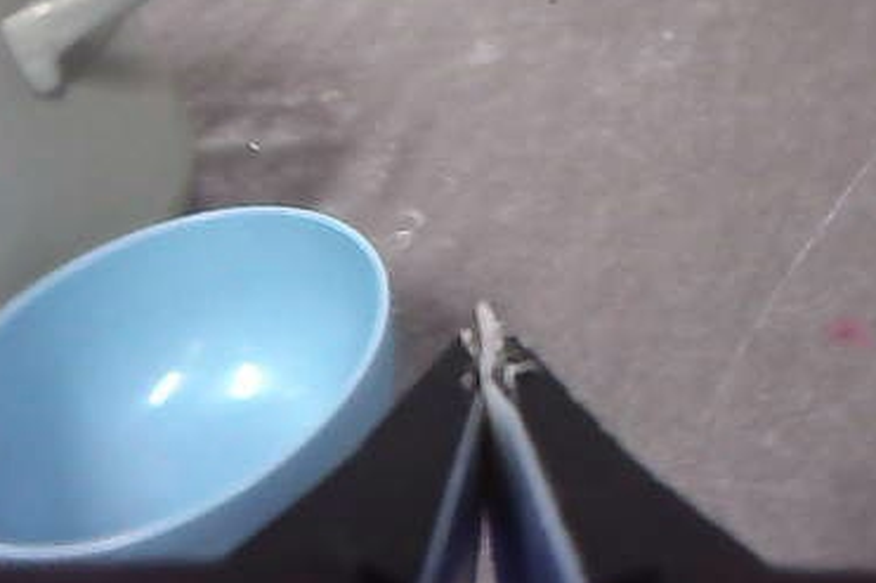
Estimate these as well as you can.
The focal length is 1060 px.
<question>How far forward of the tool tip is the small blue bowl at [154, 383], along the tool axis?</question>
<answer>156 mm in the pointing direction.</answer>
<question>gripper has to go left to reach the small blue bowl?</question>
<answer>Yes</answer>
<question>The small blue bowl: how far above or below the gripper axis, as the wrist camera sees it?</question>
<answer>Roughly 106 mm down.</answer>
